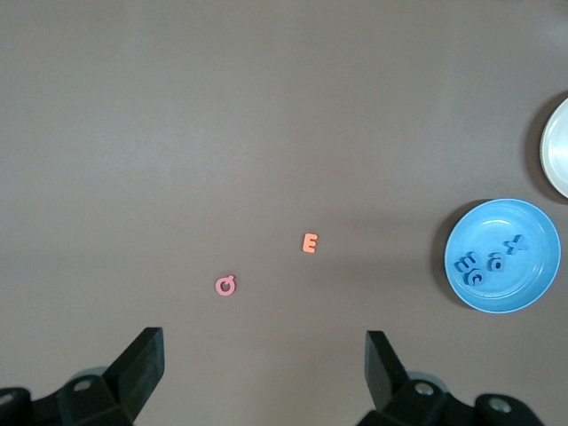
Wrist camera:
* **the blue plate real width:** 19.6 cm
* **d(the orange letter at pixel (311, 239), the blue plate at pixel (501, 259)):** 33.3 cm
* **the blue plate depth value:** 59.1 cm
